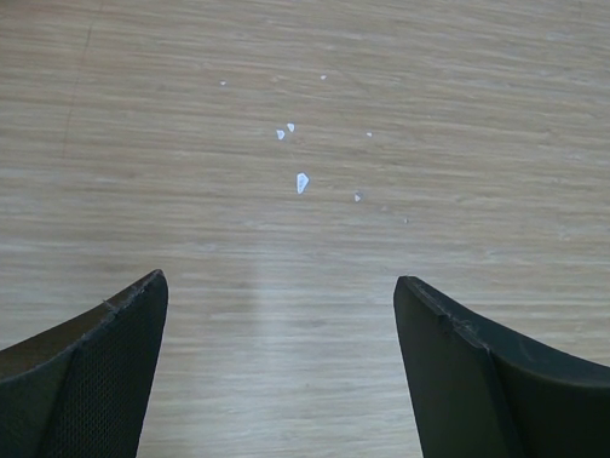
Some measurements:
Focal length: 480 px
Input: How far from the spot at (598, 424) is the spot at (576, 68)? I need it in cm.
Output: ~47.8 centimeters
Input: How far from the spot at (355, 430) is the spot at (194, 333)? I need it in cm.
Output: ~14.3 centimeters
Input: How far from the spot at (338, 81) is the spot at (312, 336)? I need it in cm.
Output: ~20.5 centimeters
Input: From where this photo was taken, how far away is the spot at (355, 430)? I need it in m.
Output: ~0.362 meters
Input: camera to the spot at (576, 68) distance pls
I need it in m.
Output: ~0.444 meters
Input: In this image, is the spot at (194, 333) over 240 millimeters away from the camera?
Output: yes
